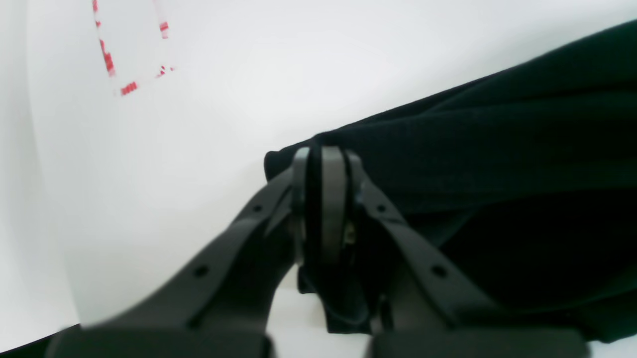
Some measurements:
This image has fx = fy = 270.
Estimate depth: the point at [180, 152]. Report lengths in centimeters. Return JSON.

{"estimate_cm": 23.7}

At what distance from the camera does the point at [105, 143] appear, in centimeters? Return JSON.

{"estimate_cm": 27.2}

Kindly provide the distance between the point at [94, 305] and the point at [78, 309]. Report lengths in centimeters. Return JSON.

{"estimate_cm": 3.1}

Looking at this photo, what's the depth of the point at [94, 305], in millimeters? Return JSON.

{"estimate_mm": 289}

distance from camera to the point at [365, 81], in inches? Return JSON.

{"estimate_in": 7.1}

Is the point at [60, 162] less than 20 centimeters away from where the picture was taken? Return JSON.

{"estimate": false}

